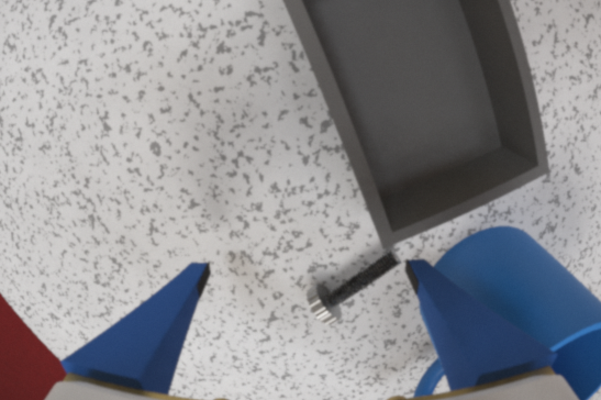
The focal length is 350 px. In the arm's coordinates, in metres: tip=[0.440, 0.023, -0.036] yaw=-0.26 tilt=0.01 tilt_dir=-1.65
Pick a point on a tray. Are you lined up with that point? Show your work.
Tray: at (415, 59)
Going straight down, the gripper lands at: (307, 239)
Error right in the image ≈ 0.043 m
Error up in the image ≈ 0.076 m
Image right, in the arm's axes = (cos(yaw), sin(yaw)) = (cos(-0.26), sin(-0.26)) = (0.966, -0.257)
Image up, in the arm's axes = (-sin(yaw), cos(yaw)) = (0.257, 0.966)
Move = error right · image right + error up · image up = 0.043 · (0.966, -0.257) + 0.076 · (0.257, 0.966) = (0.061, 0.062) m
New position = tip + move = (0.440, 0.023) + (0.061, 0.062) = (0.501, 0.085) m
Distance to move = √(0.061² + 0.062²) = 0.087 m
Lined up (within 0.02 m)? 0.087 ≥ 0.02, so no
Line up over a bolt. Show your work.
Bolt: at (333, 298)
Going straight down, the gripper lands at: (307, 239)
Error right in the image ≈ 0.011 m
Error up in the image ≈ -0.023 m
Image right, in the arm's axes = (cos(yaw), sin(yaw)) = (cos(-0.26), sin(-0.26)) = (0.966, -0.257)
Image up, in the arm's axes = (-sin(yaw), cos(yaw)) = (0.257, 0.966)
Move = error right · image right + error up · image up = 0.011 · (0.966, -0.257) + (-0.023) · (0.257, 0.966) = (0.005, -0.025) m
New position = tip + move = (0.440, 0.023) + (0.005, -0.025) = (0.445, -0.002) m
Distance to move = √(0.005² + (-0.025)²) = 0.025 m
Lined up already (within 0.02 m)? 0.025 ≥ 0.02, so no
